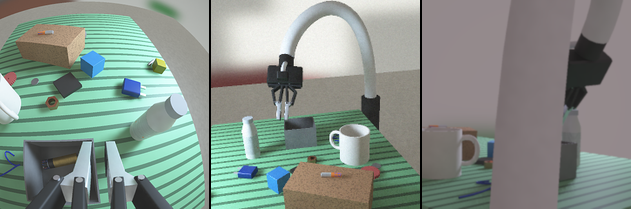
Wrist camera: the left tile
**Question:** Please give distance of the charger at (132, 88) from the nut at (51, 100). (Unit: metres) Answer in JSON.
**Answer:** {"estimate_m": 0.183}

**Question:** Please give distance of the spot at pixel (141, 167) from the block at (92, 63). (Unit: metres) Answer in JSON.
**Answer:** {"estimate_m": 0.243}

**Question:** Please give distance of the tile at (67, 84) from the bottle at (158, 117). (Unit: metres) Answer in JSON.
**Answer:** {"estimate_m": 0.199}

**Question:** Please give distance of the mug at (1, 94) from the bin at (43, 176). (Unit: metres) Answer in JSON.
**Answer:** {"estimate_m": 0.168}

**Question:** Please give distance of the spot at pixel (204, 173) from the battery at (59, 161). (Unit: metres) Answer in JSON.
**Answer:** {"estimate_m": 1.912}

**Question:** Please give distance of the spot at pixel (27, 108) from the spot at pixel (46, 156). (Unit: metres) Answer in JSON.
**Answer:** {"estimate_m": 0.117}

